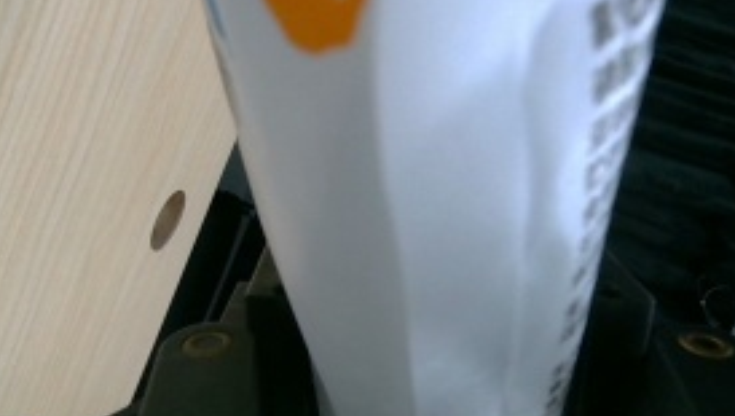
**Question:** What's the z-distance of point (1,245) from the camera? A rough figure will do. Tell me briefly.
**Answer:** That's 25 cm.

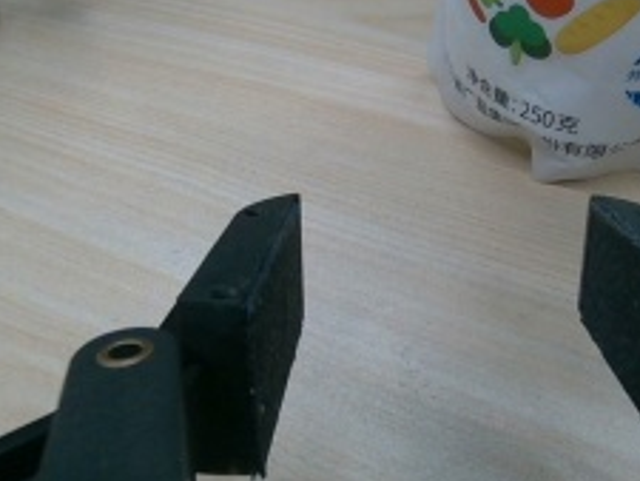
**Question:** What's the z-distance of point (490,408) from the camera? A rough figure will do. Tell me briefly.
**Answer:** That's 13 cm.

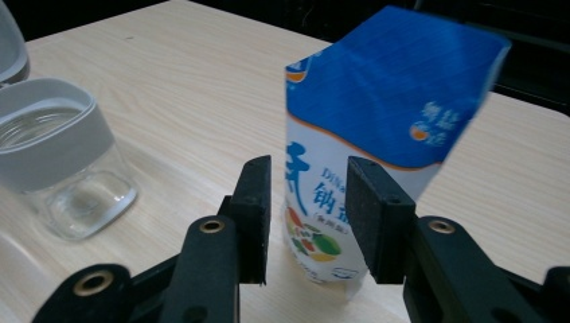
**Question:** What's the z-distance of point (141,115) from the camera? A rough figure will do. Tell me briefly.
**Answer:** That's 36 cm.

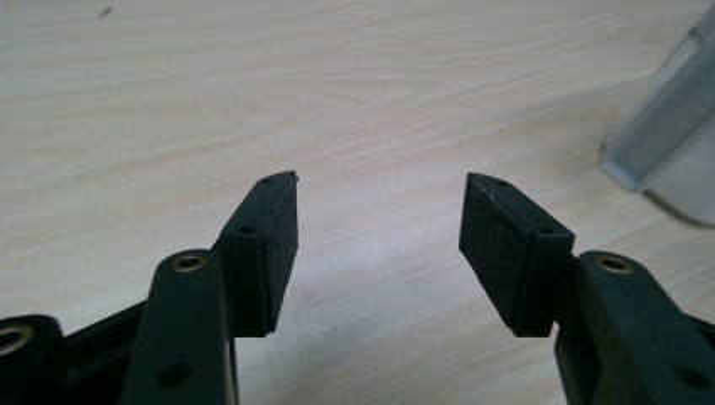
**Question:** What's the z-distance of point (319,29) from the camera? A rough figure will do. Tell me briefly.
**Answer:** That's 27 cm.

